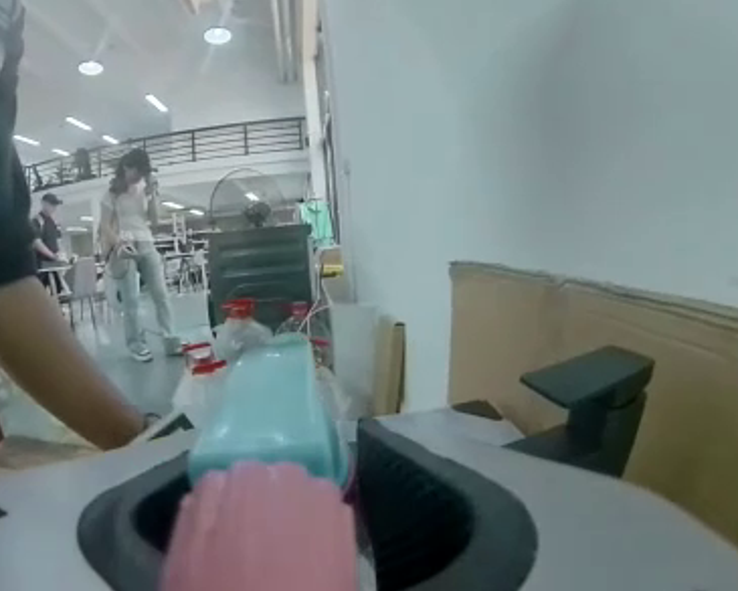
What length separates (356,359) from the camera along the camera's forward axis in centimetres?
125.8

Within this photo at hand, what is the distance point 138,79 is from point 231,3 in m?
2.385

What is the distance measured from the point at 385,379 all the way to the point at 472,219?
0.728m

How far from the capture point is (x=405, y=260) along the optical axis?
38.55 inches

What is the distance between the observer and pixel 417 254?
868 millimetres

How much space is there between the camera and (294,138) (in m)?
5.262

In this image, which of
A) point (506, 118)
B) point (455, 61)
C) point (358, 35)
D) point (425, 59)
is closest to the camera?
point (506, 118)

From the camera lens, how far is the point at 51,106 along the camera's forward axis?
3283mm

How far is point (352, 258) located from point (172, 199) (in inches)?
197.50

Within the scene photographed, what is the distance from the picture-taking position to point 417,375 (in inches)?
37.35

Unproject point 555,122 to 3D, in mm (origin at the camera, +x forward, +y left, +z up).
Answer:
(329, -241, 208)

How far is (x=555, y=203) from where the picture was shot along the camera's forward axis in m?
0.361

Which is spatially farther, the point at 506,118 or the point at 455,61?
the point at 455,61

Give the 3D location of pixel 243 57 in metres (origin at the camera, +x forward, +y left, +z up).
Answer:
(4.490, 2.247, 4.570)

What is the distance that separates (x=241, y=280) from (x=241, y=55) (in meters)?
5.751

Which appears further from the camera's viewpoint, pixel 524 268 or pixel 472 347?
pixel 472 347

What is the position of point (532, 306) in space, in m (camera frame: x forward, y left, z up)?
(0.411, -0.228, -0.017)

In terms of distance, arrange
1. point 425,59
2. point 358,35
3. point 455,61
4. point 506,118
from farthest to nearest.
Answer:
point 358,35, point 425,59, point 455,61, point 506,118

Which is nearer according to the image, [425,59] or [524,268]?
[524,268]

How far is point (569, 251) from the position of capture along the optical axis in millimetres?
351

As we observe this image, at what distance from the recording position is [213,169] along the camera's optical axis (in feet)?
16.562

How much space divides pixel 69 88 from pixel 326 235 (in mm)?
5914

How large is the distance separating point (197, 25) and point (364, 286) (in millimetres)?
5687
